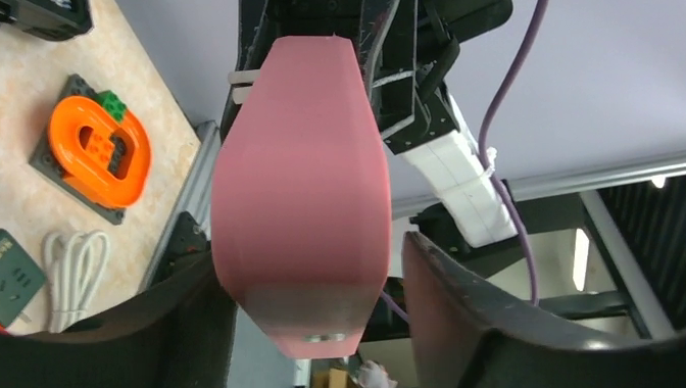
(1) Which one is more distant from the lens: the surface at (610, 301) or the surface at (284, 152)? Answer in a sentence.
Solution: Between the surface at (284, 152) and the surface at (610, 301), the one that lies farther from the camera is the surface at (610, 301).
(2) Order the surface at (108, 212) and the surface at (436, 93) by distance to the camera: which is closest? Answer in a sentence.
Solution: Between the surface at (108, 212) and the surface at (436, 93), the one that comes first in depth is the surface at (436, 93).
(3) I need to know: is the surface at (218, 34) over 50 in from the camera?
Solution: no
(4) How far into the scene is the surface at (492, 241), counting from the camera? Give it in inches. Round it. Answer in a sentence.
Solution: Looking through the camera, the surface at (492, 241) is about 19 in away.
